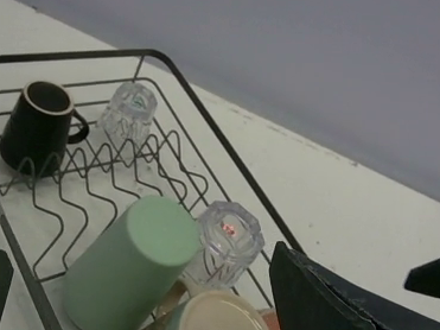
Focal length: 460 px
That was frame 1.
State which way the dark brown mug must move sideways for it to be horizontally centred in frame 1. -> Right
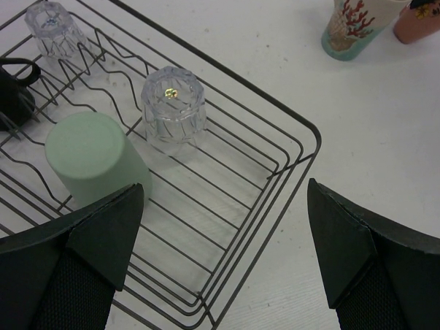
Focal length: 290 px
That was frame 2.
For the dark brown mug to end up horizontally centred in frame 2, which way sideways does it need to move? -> Right
